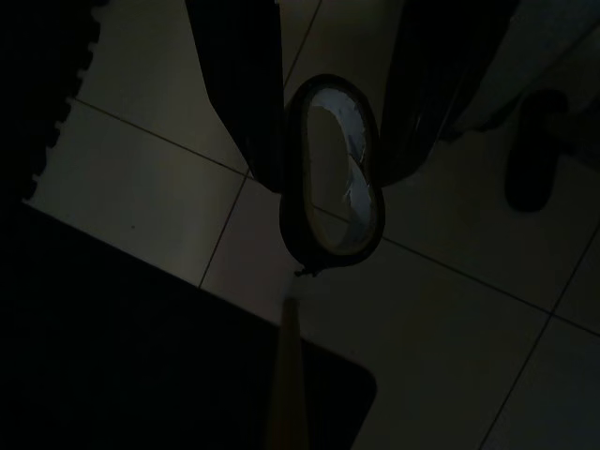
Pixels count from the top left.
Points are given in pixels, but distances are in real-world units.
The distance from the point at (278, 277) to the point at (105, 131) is 44.8 centimetres.
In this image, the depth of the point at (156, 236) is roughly 73.7 centimetres.
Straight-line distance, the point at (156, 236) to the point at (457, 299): 58.2 centimetres.
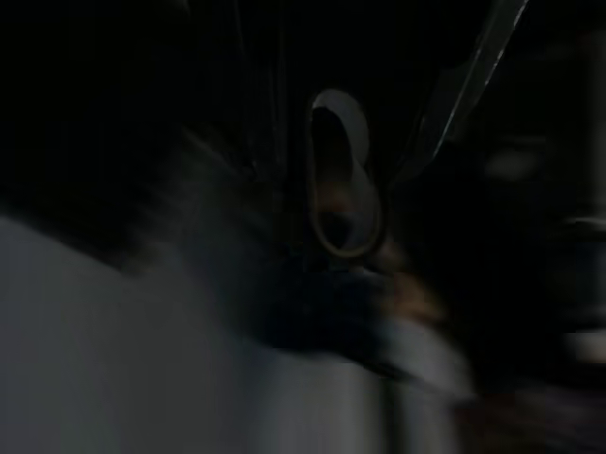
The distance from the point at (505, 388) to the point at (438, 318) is 20.6 centimetres.
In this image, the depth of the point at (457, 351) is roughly 84.9 centimetres.
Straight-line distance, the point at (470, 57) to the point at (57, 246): 93.6 centimetres.
